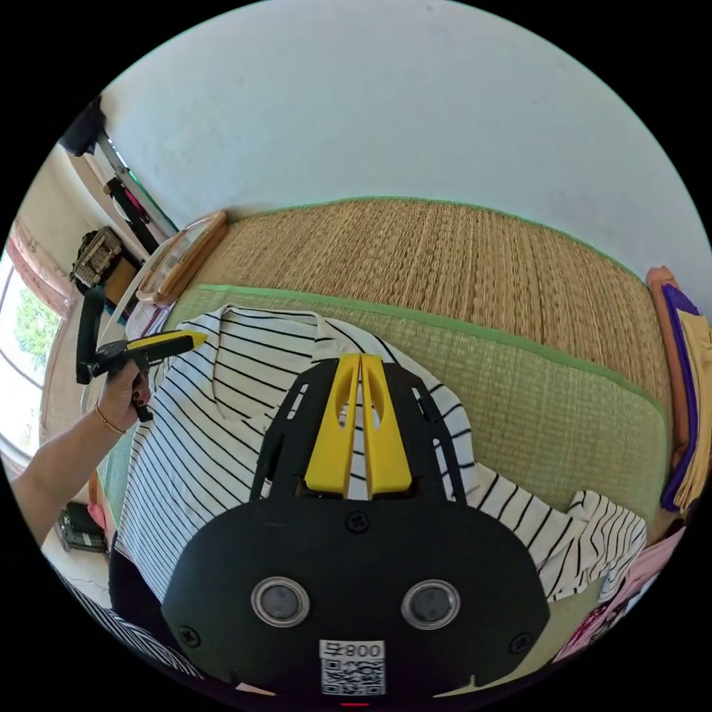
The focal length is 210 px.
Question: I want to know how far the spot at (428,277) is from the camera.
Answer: about 231 mm

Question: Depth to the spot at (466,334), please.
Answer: about 193 mm

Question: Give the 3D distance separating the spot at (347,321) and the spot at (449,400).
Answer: about 138 mm

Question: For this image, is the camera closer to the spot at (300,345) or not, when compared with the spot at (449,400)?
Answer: no

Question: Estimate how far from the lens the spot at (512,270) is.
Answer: about 206 mm

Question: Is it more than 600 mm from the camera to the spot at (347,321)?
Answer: no

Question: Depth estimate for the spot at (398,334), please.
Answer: about 212 mm

